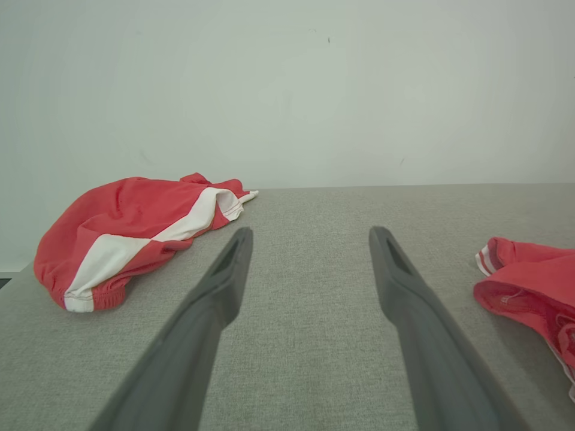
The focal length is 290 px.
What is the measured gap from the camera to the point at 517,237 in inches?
12.79

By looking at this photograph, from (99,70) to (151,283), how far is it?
0.532 meters

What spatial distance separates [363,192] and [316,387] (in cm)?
33.9

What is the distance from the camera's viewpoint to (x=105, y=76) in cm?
61.2

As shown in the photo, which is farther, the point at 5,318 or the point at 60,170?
the point at 60,170

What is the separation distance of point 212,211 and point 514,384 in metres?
0.334

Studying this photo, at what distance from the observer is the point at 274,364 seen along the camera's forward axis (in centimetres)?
21.1

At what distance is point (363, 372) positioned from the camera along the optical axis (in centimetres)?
20.0

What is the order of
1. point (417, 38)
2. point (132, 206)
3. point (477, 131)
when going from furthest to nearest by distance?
point (477, 131) > point (417, 38) > point (132, 206)

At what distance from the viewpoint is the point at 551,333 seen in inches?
7.19

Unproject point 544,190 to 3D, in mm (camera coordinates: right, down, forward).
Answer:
(455, -45, 473)

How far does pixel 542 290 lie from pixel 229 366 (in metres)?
0.255

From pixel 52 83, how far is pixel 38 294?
51.9 cm

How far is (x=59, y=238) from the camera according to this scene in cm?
30.9

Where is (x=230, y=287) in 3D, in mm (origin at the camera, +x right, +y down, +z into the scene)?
(-15, 20, 82)

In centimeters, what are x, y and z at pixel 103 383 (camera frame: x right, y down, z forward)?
(-13.3, 12.2, 20.9)

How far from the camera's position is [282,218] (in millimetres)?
396

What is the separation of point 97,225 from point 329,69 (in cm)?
50.6

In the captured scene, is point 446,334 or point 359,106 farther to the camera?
point 359,106

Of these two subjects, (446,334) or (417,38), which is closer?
(446,334)

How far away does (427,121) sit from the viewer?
63.5 cm

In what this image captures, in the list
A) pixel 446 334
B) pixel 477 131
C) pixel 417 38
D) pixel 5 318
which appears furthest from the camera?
pixel 477 131

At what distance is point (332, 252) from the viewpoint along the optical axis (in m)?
0.315
